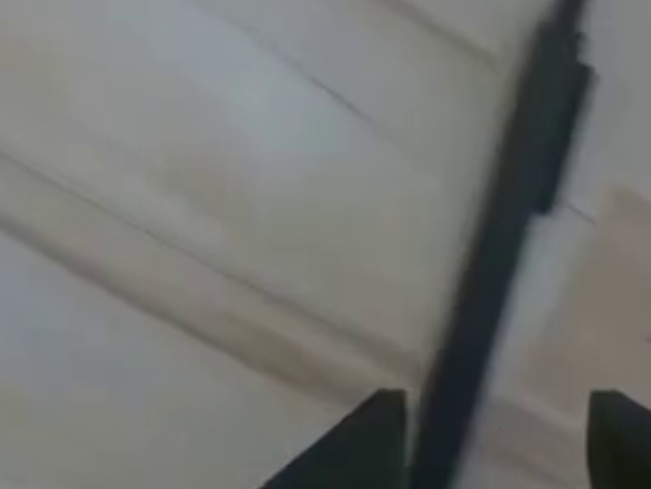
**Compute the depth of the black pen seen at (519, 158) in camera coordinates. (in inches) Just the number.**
5.8

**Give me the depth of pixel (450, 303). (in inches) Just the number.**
5.7

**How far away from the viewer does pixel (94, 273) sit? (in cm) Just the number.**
14.4

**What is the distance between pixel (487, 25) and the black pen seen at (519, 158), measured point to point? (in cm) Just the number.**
2.6

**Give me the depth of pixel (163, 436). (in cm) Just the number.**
14.2

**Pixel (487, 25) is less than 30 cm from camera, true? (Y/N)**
Y

